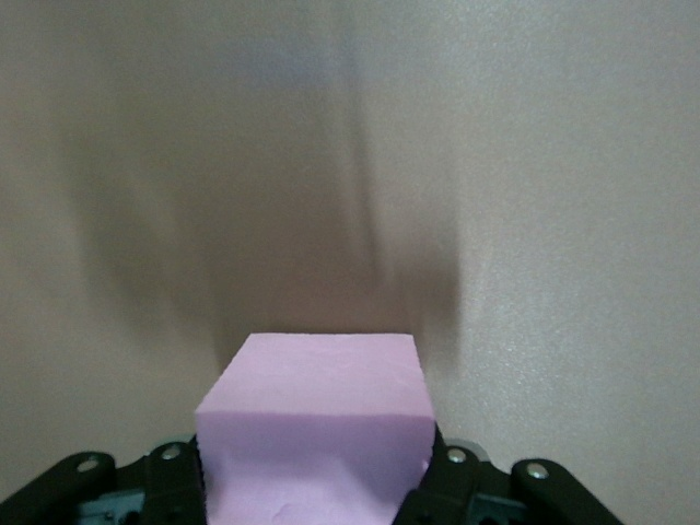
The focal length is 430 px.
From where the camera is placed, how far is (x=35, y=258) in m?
0.174

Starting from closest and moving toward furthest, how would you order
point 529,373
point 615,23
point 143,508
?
point 143,508
point 615,23
point 529,373

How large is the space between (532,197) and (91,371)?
19.3cm

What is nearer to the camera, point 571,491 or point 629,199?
point 571,491

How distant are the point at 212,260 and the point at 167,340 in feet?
0.134

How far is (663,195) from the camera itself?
144 millimetres

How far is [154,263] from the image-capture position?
6.65 inches

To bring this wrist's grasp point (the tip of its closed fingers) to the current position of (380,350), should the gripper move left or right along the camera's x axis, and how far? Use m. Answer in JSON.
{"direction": "right", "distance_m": 0.020}

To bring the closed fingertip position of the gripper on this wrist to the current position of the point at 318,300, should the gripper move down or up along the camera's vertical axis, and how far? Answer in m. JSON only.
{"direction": "up", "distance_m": 0.049}

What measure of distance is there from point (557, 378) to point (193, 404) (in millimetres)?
149

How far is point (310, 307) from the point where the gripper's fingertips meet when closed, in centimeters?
4.7

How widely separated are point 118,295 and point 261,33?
0.383 ft

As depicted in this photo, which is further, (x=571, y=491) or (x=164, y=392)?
(x=164, y=392)

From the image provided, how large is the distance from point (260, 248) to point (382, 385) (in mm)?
73

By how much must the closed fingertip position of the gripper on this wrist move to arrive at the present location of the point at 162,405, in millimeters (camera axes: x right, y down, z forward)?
(-72, -2, 18)

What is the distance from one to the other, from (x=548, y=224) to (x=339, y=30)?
0.326 ft

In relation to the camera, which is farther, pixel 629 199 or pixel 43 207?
pixel 43 207

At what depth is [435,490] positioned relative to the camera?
0.306 ft

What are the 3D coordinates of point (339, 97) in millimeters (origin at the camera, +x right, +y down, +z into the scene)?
(-5, -60, 149)

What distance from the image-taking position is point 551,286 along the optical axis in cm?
15.4

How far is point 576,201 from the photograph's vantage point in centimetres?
14.8

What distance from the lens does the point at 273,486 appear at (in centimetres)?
10.9

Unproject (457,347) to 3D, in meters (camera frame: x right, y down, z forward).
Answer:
(0.040, 0.031, 0.163)

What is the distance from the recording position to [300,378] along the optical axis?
0.413ft

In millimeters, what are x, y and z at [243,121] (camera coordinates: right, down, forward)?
(-40, -53, 154)

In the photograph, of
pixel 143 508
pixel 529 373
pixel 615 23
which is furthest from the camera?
pixel 529 373

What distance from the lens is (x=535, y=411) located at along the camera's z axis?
0.164 metres
